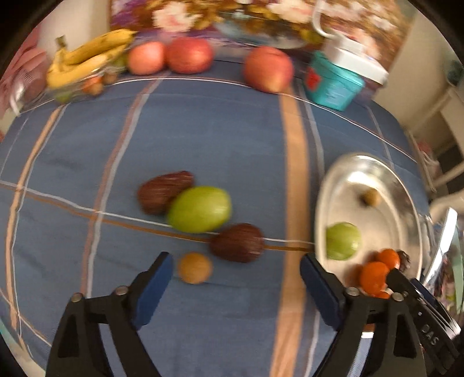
Operator: Is the teal box near [332, 87] farther from the camera or closer to it than the brown fruit near [240, 242]?
Robot: farther
Operator: For the teal box near [332, 87] to end up horizontally centred in the image, which way sideways does it need to move?
Robot: left
Operator: With the teal box near [332, 87] as the reference, is the brown fruit near [240, 242] to its left or right in the image?
Robot: left
Operator: Please say whether the green fruit near [202, 208] appears left or right of the teal box near [332, 87] in the photo.
Robot: left
